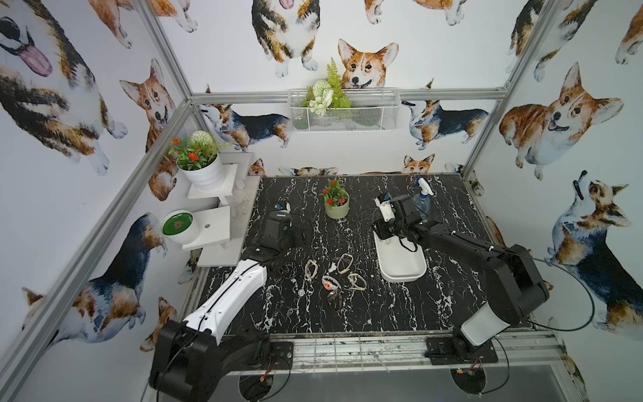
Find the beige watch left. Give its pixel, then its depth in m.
(307, 273), 0.915 m
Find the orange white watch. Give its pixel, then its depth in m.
(329, 283), 0.868 m
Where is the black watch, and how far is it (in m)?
(335, 297), 0.867 m
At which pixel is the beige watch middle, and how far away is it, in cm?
(344, 263), 94.8 cm
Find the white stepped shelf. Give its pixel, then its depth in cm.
(236, 167), 95.9 cm
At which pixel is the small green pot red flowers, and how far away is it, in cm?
(336, 198), 100.2 cm
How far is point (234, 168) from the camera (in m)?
0.96
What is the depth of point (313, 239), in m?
1.02
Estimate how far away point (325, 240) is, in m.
1.02
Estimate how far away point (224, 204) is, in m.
1.00
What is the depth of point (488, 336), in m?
0.59
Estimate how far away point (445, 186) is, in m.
1.20
